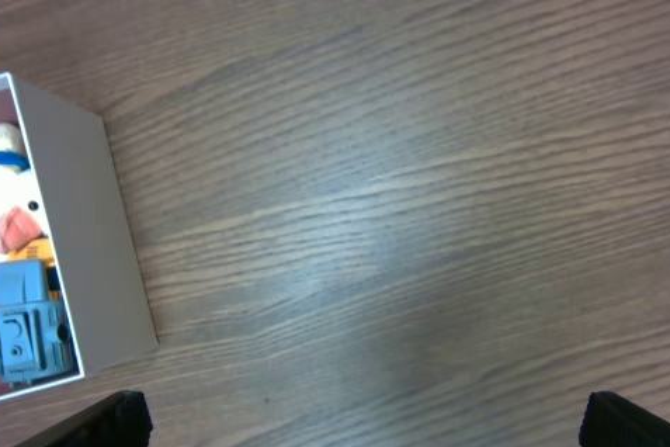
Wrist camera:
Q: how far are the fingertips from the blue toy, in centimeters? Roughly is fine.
29cm
